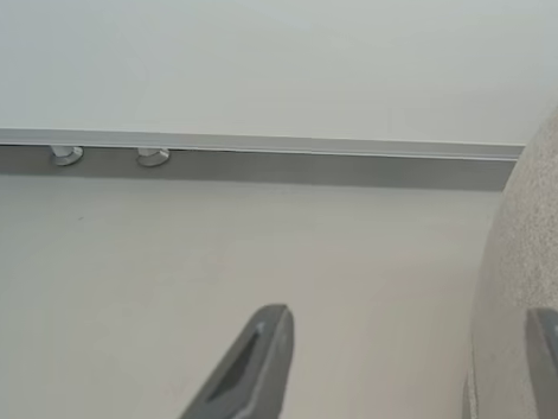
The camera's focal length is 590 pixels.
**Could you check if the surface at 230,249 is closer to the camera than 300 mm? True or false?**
False.

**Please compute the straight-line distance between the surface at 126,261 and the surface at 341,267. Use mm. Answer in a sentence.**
As the crow flies, the surface at 126,261 to the surface at 341,267 is 229 mm.

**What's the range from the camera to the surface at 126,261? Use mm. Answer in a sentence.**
The distance between the camera and the surface at 126,261 comes out to 652 mm.

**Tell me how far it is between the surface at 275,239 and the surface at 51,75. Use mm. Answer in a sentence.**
The direct distance between the surface at 275,239 and the surface at 51,75 works out to 278 mm.

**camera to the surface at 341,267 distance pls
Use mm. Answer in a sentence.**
In camera coordinates, the surface at 341,267 has a depth of 608 mm.

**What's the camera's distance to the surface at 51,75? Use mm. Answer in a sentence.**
The range from the camera to the surface at 51,75 is 652 mm.

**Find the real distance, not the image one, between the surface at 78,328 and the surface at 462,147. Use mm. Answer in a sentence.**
distance from the surface at 78,328 to the surface at 462,147 is roughly 433 mm

